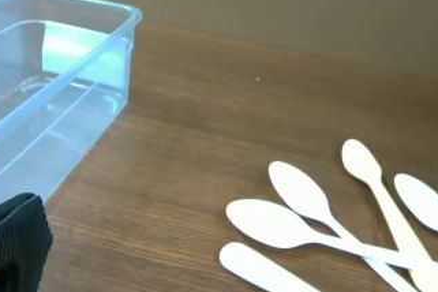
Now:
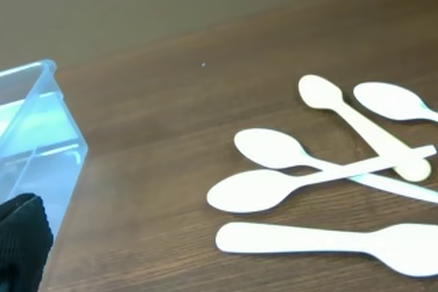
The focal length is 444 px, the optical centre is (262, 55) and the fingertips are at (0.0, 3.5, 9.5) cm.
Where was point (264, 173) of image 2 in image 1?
[285, 212]
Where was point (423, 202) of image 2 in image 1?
out of view
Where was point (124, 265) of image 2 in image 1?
[125, 231]
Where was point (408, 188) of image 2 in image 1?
out of view
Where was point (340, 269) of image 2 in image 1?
out of view
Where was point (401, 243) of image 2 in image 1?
out of view
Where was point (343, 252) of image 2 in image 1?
out of view
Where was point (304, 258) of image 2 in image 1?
out of view
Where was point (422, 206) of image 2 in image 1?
out of view
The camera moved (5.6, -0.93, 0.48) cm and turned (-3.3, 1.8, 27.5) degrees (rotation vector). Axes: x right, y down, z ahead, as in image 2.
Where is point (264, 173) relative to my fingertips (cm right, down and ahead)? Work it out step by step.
In image 1: (285, 212)
Lens distortion: small
With the camera's turn undone = (285, 212) rotated by (3.3, -1.8, -27.5) degrees = (334, 160)
Parallax in x = 334 - 264 = 70 px
Pixels from centre = 334 - 262 = 72 px
Depth = (focal length * move right - pixels from centre * move ahead) / parallax = (444 * 5.6 - 72 * 0.48) / 70 = (2486.4 - 34.56) / 70 = 2451.84 / 70 = 35.0 cm
Right of the camera = (x - centre x) * depth / focal length = (264 - 262) * 35.0 / 444 = 0.2 cm
Down from the camera = (y - centre y) * depth / focal length = (173 - 55) * 35.0 / 444 = 9.3 cm
From the fingertips = (right, down, depth) - fingertips = (0.2, 9.3, 35.0) - (0.0, 3.5, 9.5) = (0.2, 5.8, 25.5) cm
Would closing now pinch that exact spot? no
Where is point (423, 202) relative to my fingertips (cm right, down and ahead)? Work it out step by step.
In image 1: out of view, so can't triangulate
Estimated depth: about 29.5 cm
Right of the camera = (x - centre x) * depth / focal length = (423 - 262) * 29.5 / 444 = 10.7 cm
Down from the camera = (y - centre y) * depth / focal length = (202 - 55) * 29.5 / 444 = 9.8 cm
From the fingertips = (right, down, depth) - fingertips = (10.7, 9.8, 29.5) - (0.0, 3.5, 9.5) = (10.7, 6.3, 20.0) cm
Would closing now pinch that exact spot? no
